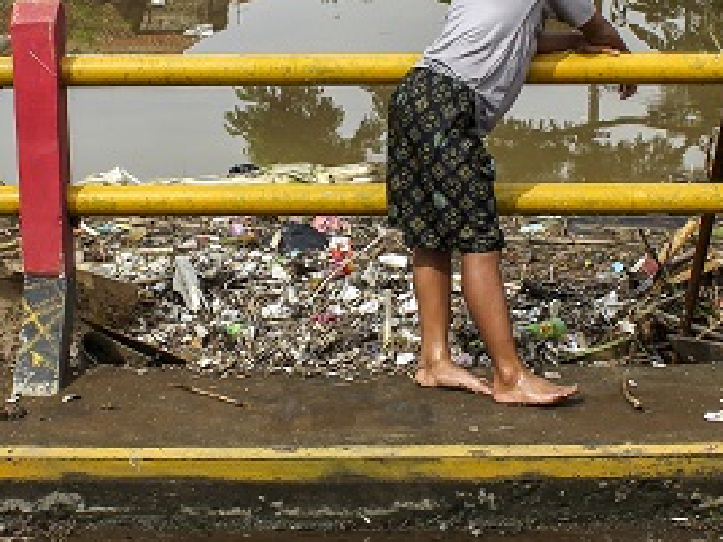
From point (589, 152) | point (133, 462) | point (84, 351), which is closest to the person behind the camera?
point (133, 462)

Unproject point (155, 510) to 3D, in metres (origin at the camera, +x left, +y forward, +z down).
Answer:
(0.53, 3.94, 0.61)

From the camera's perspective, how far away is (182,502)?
3.93m

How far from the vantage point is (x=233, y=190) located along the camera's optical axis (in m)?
4.43

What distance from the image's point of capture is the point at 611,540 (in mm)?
3926

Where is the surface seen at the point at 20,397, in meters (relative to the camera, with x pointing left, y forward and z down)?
(0.95, 4.28, 0.35)

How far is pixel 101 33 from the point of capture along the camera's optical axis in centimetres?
1717

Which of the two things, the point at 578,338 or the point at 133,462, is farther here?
the point at 578,338

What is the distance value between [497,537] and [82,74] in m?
1.69

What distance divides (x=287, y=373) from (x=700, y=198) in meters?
1.30

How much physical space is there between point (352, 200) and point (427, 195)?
0.27m

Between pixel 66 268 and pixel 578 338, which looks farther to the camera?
pixel 578 338

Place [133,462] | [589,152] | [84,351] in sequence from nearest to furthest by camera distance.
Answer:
[133,462] → [84,351] → [589,152]

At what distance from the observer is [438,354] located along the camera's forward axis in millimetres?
4384

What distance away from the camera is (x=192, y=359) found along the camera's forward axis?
5232 millimetres

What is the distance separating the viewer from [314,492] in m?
3.94

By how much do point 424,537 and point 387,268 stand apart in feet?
7.81

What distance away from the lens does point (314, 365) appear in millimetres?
5166

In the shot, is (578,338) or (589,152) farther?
(589,152)

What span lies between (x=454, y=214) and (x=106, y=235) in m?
3.14

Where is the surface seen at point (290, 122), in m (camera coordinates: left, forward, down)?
(0.53, 11.45, -1.10)

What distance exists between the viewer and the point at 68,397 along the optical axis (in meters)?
4.29

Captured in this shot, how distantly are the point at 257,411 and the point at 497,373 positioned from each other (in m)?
0.67
